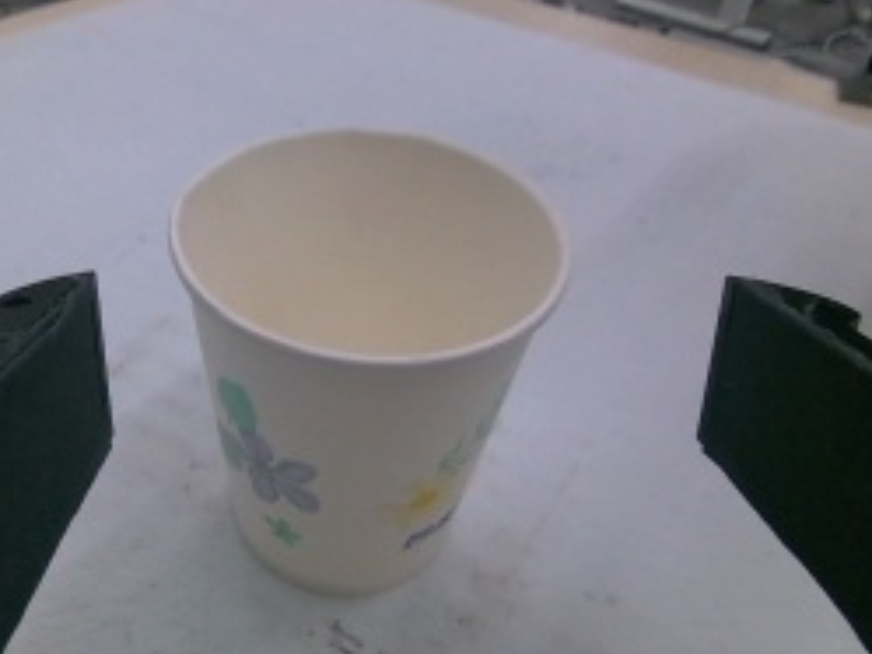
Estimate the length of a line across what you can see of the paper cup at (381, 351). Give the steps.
Actual size ≈ 5.8 cm
Edges: (216, 391), (546, 312)
Apparent size = √((546 − 216)² + (391 − 312)²) = 339 px
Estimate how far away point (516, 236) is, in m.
0.15
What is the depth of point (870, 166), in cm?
35.1
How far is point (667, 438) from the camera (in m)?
0.21
